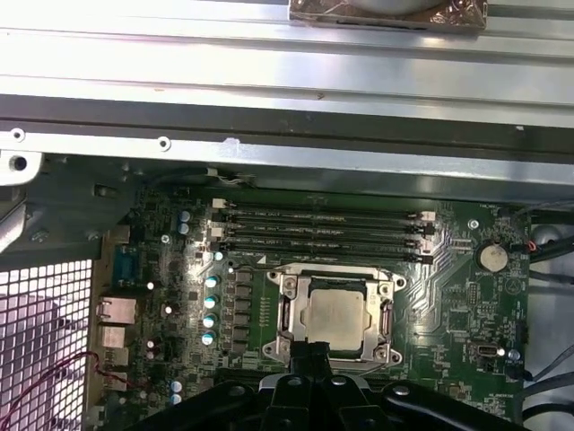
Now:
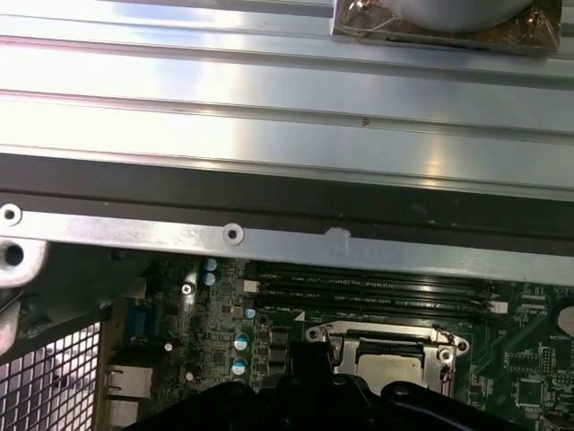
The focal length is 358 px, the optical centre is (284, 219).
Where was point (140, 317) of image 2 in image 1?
[126, 263]
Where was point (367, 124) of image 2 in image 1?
[322, 97]
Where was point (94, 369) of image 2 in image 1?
[88, 298]
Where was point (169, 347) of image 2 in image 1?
[151, 286]
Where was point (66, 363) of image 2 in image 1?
[64, 286]
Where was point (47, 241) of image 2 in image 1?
[42, 153]
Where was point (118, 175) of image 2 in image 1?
[88, 107]
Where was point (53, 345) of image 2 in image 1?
[52, 267]
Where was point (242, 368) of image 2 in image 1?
[213, 303]
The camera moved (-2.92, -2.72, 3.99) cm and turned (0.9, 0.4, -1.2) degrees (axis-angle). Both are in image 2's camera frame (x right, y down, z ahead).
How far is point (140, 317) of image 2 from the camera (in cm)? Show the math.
Same point in image 1: (126, 263)
Lens distortion: small
Corrected for the turn = (126, 263) rotated by (-0.9, -0.4, 1.2) degrees = (122, 266)
Parallax in y = 266 − 317 = -51 px
Pixels from centre = 266 − 219 = 47 px
Depth = (focal length × move down − pixels from centre × move ahead) / parallax = (358 × (-2.72) − 47 × 3.99) / (-51) = (-973.76 − 187.53) / (-51) = -1161.29 / (-51) = 22.8 cm
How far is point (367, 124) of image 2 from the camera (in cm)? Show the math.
Same point in image 1: (322, 97)
Lens distortion: small
Corrected for the turn = (322, 97) rotated by (-0.9, -0.4, 1.2) degrees = (322, 104)
Parallax in x = 322 − 367 = -45 px
Pixels from centre = 322 − 284 = 38 px
Depth = (focal length × move right − pixels from centre × move ahead) / parallax = (358 × (-2.92) − 38 × 3.99) / (-45) = (-1045.36 − 151.62) / (-45) = -1196.98 / (-45) = 26.6 cm
